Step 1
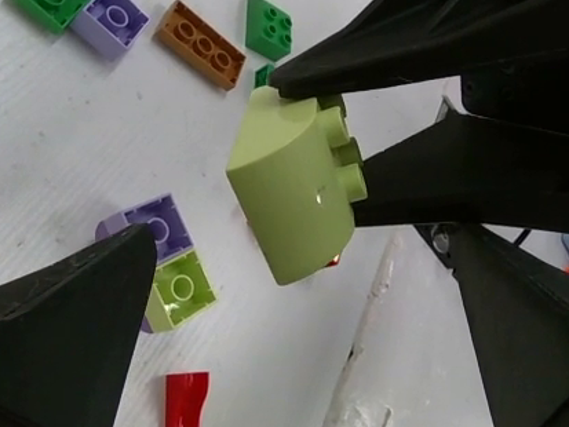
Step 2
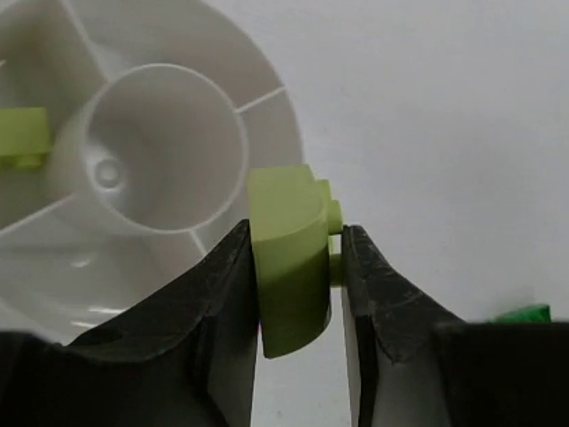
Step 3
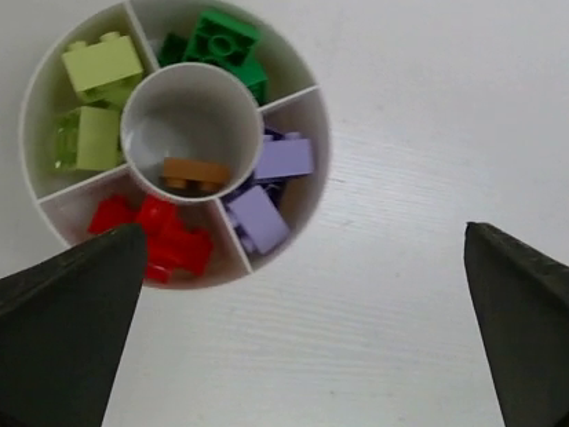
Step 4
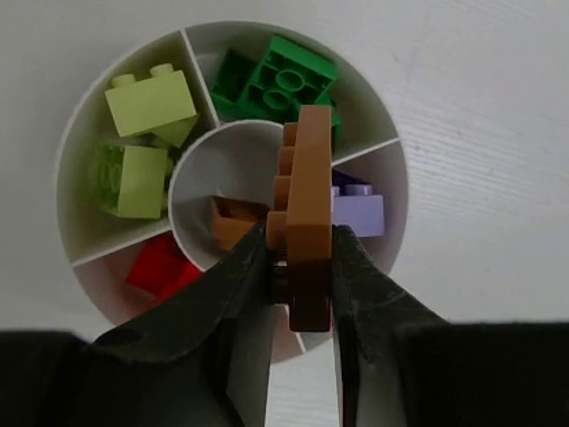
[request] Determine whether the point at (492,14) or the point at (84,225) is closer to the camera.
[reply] the point at (84,225)
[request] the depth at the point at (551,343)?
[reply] ~3.3 centimetres
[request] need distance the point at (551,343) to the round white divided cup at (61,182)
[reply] ~21.6 centimetres
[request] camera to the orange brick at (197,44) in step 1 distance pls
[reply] ~36.8 centimetres
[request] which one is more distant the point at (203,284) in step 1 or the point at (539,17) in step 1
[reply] the point at (203,284) in step 1
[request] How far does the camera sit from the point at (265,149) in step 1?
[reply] ~11.0 centimetres
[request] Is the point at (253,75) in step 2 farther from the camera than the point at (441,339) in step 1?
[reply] no
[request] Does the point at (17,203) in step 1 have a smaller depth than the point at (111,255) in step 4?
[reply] no
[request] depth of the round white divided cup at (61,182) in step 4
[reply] ~22.0 centimetres
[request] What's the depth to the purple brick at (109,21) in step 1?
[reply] ~31.2 centimetres
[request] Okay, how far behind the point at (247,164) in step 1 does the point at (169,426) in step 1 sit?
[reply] ~19.3 centimetres
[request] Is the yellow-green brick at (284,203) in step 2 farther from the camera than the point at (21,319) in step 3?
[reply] yes
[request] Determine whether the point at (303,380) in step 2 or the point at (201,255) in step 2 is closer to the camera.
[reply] the point at (201,255) in step 2
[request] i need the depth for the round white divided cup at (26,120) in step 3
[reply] ~25.3 centimetres
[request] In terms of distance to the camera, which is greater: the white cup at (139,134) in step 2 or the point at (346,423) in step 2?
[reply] the point at (346,423) in step 2
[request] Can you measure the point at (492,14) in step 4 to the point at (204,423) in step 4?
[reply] ~34.5 centimetres
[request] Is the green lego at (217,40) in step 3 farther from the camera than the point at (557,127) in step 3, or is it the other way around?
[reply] the point at (557,127) in step 3
